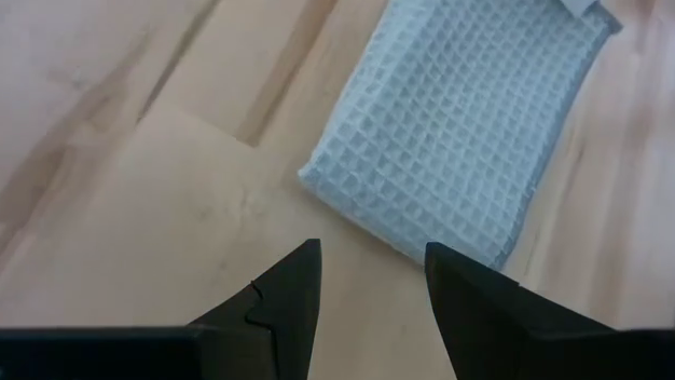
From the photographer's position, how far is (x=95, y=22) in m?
0.134

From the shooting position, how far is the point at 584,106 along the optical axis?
23.8 cm

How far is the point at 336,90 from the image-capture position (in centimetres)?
16.8

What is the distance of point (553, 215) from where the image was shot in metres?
0.214

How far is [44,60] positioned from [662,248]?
0.380 meters

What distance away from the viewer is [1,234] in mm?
116

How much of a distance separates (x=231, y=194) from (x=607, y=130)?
261mm

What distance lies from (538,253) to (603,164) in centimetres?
9.1

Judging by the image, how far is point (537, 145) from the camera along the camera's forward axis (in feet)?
0.585

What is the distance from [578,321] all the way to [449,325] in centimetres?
3.3

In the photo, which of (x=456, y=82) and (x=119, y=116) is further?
(x=456, y=82)

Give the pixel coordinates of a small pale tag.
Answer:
(587, 5)

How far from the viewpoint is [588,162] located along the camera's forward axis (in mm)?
232

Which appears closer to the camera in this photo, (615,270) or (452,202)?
(452,202)

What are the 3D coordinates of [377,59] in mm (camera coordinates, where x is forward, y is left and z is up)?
(149, -17, 55)

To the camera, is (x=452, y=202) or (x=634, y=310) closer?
(x=452, y=202)

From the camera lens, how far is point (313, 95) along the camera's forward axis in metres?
0.164

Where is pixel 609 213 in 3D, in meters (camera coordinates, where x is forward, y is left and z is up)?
(0.235, -0.188, -0.016)
